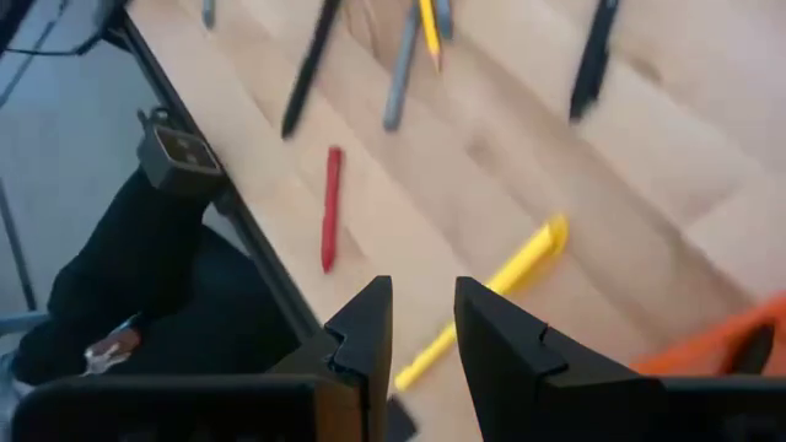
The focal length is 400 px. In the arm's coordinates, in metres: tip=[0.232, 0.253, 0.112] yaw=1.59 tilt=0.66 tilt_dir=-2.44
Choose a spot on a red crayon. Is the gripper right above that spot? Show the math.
Red crayon: pixel (334, 155)
Spot straight below the gripper: (509, 285)
Error right in the image ≈ -0.116 m
Error up in the image ≈ 0.090 m
Image right, in the arm's axes = (cos(yaw), sin(yaw)) = (cos(1.59), sin(1.59)) = (-0.019, 1.000)
Image up, in the arm's axes = (-sin(yaw), cos(yaw)) = (-1.000, -0.019)
Move = error right · image right + error up · image up = -0.116 · (-0.019, 1.000) + 0.090 · (-1.000, -0.019) = (-0.088, -0.118) m
New position = tip + move = (0.232, 0.253) + (-0.088, -0.118) = (0.144, 0.135) m
Distance to move = √((-0.088)² + (-0.118)²) = 0.147 m
Lined up (within 0.02 m)? 0.147 ≥ 0.02, so no
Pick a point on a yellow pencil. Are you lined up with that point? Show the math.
Yellow pencil: pixel (544, 246)
Spot straight below the gripper: (509, 285)
Error right in the image ≈ 0.019 m
Error up in the image ≈ 0.021 m
Image right, in the arm's axes = (cos(yaw), sin(yaw)) = (cos(1.59), sin(1.59)) = (-0.019, 1.000)
Image up, in the arm's axes = (-sin(yaw), cos(yaw)) = (-1.000, -0.019)
Move = error right · image right + error up · image up = 0.019 · (-0.019, 1.000) + 0.021 · (-1.000, -0.019) = (-0.021, 0.019) m
New position = tip + move = (0.232, 0.253) + (-0.021, 0.019) = (0.211, 0.272) m
Distance to move = √((-0.021)² + 0.019²) = 0.028 m
Lined up (within 0.02 m)? 0.028 ≥ 0.02, so no
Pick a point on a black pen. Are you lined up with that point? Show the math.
Black pen: pixel (596, 49)
Spot straight below the gripper: (509, 285)
Error right in the image ≈ 0.050 m
Error up in the image ≈ 0.127 m
Image right, in the arm's axes = (cos(yaw), sin(yaw)) = (cos(1.59), sin(1.59)) = (-0.019, 1.000)
Image up, in the arm's axes = (-sin(yaw), cos(yaw)) = (-1.000, -0.019)
Move = error right · image right + error up · image up = 0.050 · (-0.019, 1.000) + 0.127 · (-1.000, -0.019) = (-0.128, 0.048) m
New position = tip + move = (0.232, 0.253) + (-0.128, 0.048) = (0.104, 0.301) m
Distance to move = √((-0.128)² + 0.048²) = 0.137 m
Lined up (within 0.02 m)? 0.137 ≥ 0.02, so no
